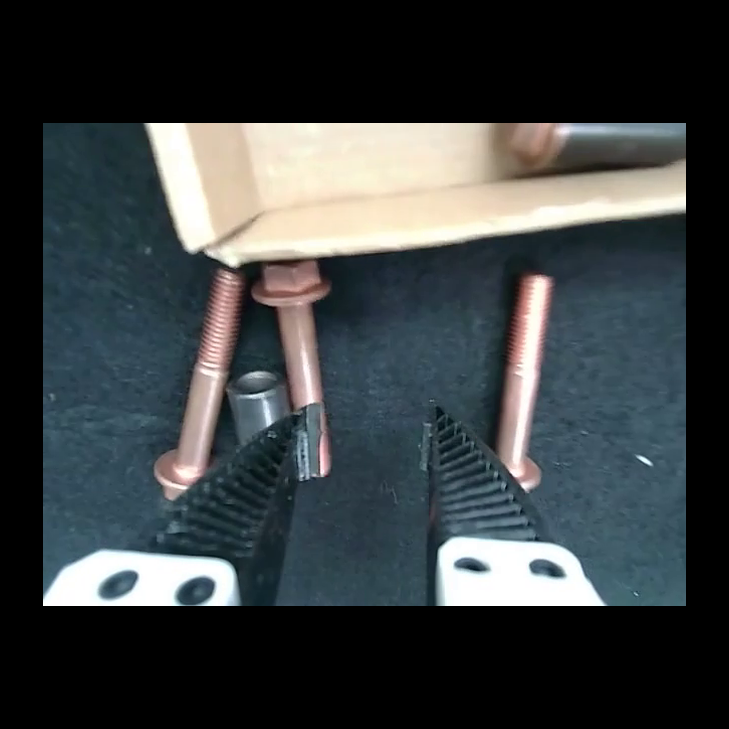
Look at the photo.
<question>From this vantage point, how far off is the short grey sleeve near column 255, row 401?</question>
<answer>14.0cm</answer>
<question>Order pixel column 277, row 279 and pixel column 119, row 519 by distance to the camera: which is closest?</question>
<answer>pixel column 277, row 279</answer>
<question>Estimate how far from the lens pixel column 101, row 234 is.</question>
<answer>13.7cm</answer>
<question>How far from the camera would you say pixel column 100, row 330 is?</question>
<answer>14.5cm</answer>
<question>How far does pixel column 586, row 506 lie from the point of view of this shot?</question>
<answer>16.2cm</answer>
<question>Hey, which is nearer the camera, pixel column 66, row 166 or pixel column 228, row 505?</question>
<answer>pixel column 228, row 505</answer>
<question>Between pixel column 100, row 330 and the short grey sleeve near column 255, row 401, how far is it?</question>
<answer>5.5cm</answer>
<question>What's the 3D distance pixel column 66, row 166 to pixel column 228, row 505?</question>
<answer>11.2cm</answer>
